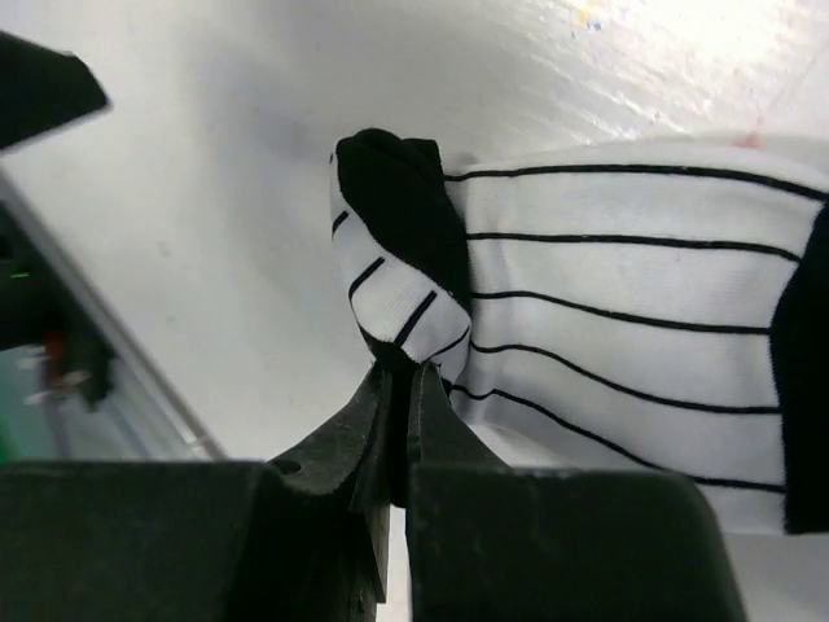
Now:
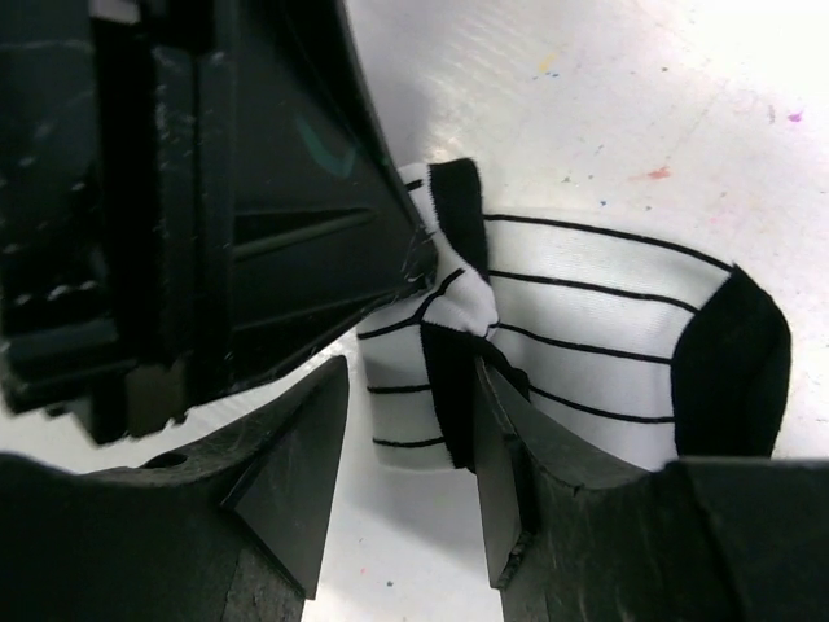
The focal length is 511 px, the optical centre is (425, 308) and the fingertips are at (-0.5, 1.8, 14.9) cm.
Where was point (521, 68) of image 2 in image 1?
[554, 24]
